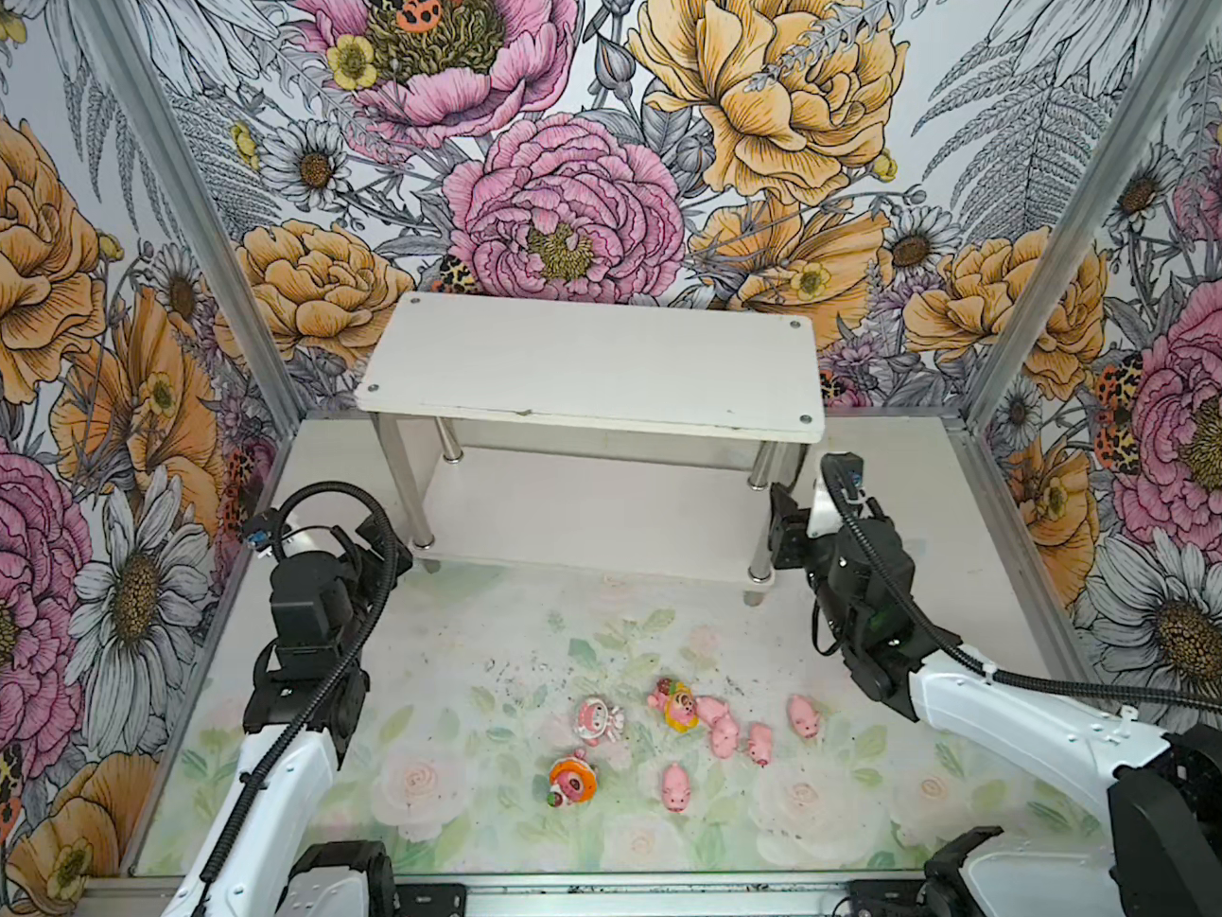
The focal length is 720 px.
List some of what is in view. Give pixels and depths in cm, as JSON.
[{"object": "pink pig toy left pair", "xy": [724, 733], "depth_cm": 85.3}, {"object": "pink pig toy front", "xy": [676, 787], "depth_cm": 82.3}, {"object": "pink pig toy", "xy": [802, 714], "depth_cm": 88.3}, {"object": "pink pig toy", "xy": [761, 737], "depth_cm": 87.7}]
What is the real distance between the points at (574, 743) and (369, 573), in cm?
33.2
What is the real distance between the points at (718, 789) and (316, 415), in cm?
89.1
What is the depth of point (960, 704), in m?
0.57
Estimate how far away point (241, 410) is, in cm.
110.7
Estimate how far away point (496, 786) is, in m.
0.84
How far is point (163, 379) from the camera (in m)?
0.91
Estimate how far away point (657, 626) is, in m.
0.99
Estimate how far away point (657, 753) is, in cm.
87.0
